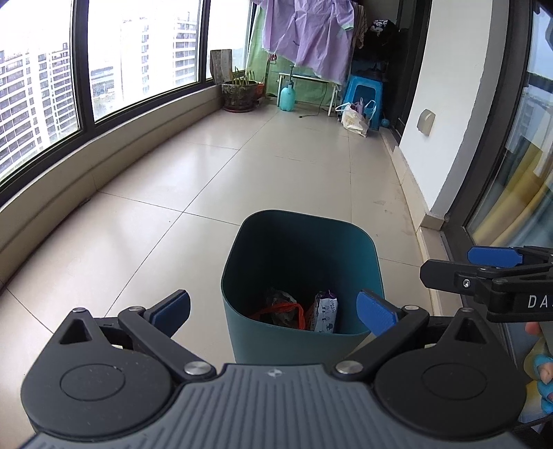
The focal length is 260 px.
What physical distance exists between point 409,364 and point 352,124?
6.263 ft

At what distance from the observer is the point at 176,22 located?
3.558 ft

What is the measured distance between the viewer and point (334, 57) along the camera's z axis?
5.284 feet

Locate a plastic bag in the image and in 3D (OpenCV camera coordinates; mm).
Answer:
[354, 119], at (569, -784, 1667)

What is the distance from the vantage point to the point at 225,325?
538 millimetres

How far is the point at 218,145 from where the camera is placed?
50.68 inches

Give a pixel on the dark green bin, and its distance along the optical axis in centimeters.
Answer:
[300, 276], 51.8 centimeters

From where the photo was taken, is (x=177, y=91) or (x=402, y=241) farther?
(x=177, y=91)

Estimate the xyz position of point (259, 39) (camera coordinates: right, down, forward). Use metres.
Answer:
(-0.137, -1.695, 1.841)

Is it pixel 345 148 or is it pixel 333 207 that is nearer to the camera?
pixel 333 207

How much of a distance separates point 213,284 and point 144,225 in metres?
0.33

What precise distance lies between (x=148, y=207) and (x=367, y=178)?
98.5 cm

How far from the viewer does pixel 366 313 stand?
0.12m

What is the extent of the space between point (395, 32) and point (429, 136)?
1.49m

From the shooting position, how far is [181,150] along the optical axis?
1.21m

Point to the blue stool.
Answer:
[364,92]

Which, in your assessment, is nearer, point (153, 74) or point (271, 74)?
point (153, 74)

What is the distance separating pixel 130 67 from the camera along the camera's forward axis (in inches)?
36.41

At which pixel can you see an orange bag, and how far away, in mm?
(281, 308), 467 mm

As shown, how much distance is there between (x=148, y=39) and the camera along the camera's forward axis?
946 millimetres

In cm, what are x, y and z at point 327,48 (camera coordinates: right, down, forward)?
(39.1, -133.7, 153.6)
